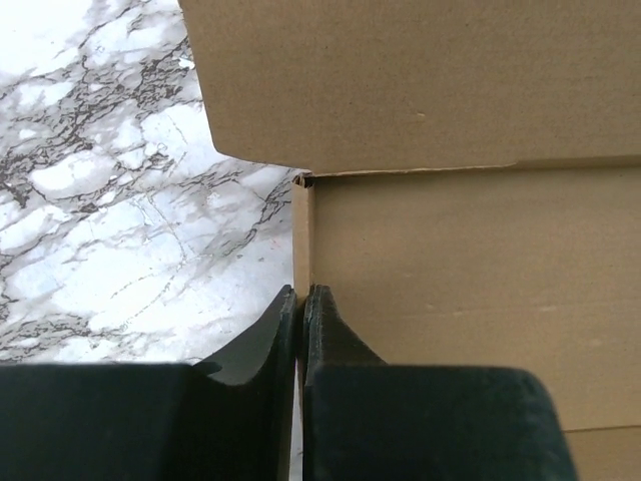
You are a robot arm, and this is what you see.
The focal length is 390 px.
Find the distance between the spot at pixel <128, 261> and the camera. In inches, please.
Approximately 7.6 inches.
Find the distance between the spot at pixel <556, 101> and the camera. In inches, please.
Approximately 4.4 inches.
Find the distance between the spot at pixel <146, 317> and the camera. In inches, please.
Approximately 7.4 inches.
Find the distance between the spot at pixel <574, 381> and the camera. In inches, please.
Approximately 7.4 inches.
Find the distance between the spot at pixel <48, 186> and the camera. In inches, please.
Approximately 7.7 inches.
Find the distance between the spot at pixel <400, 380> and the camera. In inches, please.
Approximately 1.3 inches.
